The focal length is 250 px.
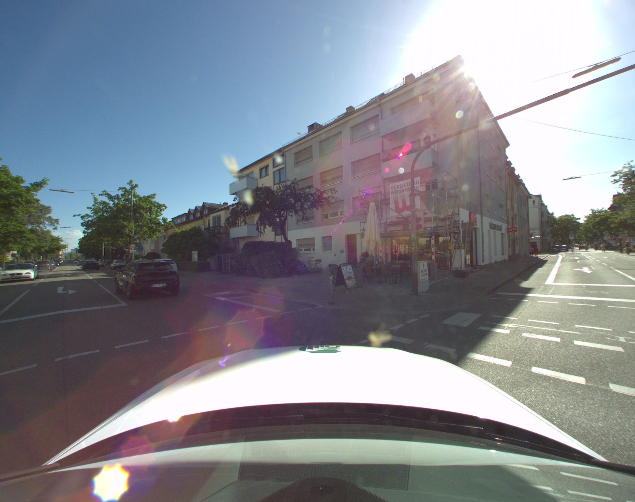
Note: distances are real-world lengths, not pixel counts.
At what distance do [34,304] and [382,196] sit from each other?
60.8 feet

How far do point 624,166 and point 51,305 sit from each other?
62.1m

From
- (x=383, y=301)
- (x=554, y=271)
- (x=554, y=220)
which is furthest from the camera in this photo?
(x=554, y=220)

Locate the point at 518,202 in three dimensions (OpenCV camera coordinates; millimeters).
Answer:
(26554, -6312, 33244)

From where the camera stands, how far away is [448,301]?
8380mm

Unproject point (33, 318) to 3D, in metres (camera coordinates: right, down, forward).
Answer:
(-7.97, 1.86, 7.00)

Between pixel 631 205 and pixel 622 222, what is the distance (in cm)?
969

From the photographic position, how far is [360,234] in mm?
19659

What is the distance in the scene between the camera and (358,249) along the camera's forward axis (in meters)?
19.7

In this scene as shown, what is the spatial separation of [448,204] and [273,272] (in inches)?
444

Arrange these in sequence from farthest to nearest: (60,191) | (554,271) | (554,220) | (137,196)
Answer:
1. (554,220)
2. (137,196)
3. (60,191)
4. (554,271)

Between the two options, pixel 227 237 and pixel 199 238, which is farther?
pixel 227 237

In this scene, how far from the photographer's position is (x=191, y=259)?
29.3 meters

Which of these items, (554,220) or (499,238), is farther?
(554,220)

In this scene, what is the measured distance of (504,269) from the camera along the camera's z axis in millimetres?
17548

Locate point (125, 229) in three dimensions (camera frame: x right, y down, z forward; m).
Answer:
(-20.24, -2.21, 26.34)

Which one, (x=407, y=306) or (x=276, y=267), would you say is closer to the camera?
(x=407, y=306)

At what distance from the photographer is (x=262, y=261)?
15815mm

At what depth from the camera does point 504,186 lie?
25528 millimetres

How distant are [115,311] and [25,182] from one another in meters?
19.8

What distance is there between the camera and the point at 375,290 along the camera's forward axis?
10.1 meters

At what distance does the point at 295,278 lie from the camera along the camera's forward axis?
15.4m

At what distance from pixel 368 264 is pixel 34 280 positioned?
27268 millimetres
